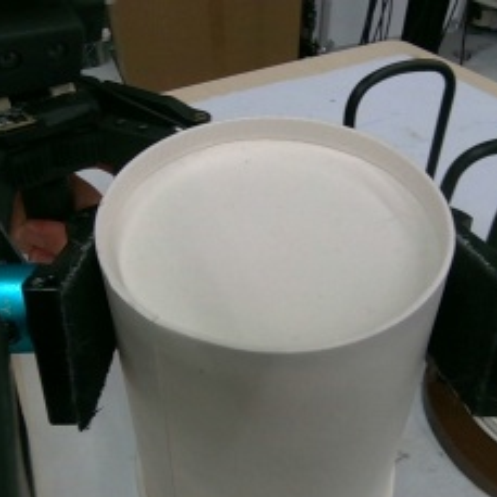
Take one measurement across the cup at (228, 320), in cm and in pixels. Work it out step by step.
Actual size ≈ 5.2 cm
Edge pixels: (116, 320), (432, 320)
Apparent size = 432 - 116 = 316 px
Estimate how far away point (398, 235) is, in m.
0.09
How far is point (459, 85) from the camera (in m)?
0.52
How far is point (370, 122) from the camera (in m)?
0.47
